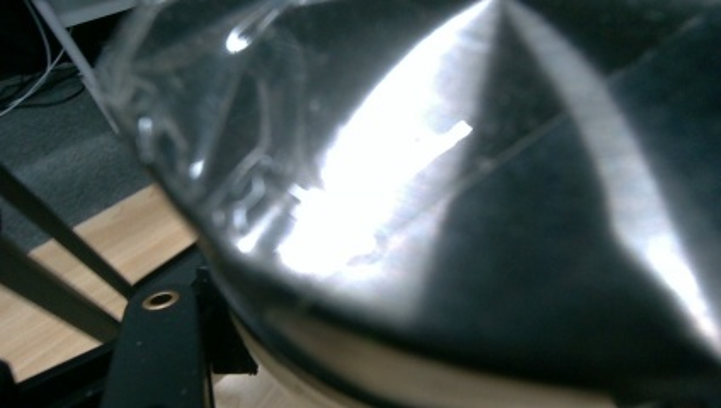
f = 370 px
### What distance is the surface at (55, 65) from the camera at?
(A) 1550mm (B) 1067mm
A

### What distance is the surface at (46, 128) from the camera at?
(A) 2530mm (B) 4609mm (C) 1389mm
C

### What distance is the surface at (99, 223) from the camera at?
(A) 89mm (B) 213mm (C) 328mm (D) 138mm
C

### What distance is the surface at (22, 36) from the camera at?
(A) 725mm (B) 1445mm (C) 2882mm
B

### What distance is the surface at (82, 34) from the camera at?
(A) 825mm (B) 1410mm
B

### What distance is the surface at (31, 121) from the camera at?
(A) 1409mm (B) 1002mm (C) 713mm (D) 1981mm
A

